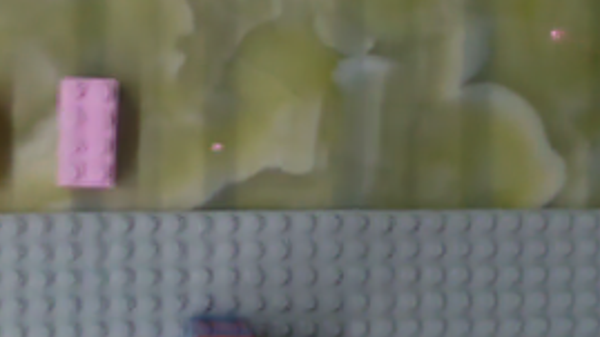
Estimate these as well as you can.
Q1. How wide do my fingers need to spread to hold the pink brick at (85,92)? Use a full sentence.
A1. The width of the pink brick at (85,92) is 17 millimetres.

Q2. how long is the pink brick at (85,92)
Use a full sentence.
A2. Along its longest axis, the pink brick at (85,92) measures 31 millimetres.

